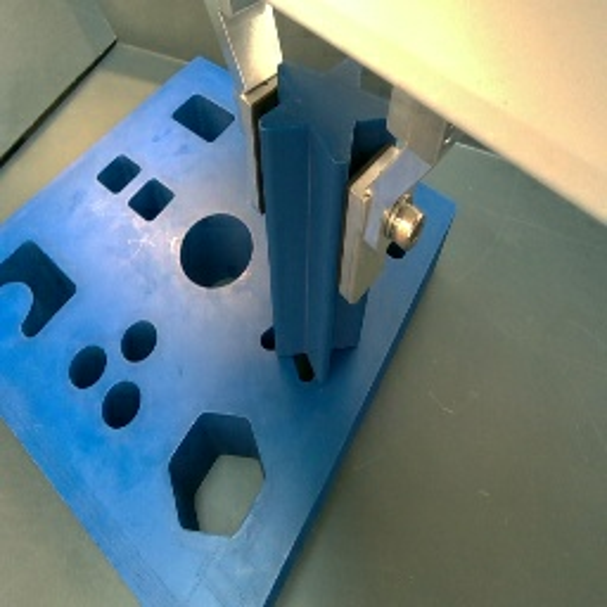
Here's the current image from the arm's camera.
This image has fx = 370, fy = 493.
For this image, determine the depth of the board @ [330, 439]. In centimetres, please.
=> The camera is 17 cm from the board @ [330, 439].
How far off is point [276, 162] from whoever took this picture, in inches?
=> About 5 in.
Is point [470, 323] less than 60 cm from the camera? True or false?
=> true
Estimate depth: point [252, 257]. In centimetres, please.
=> 22 cm.
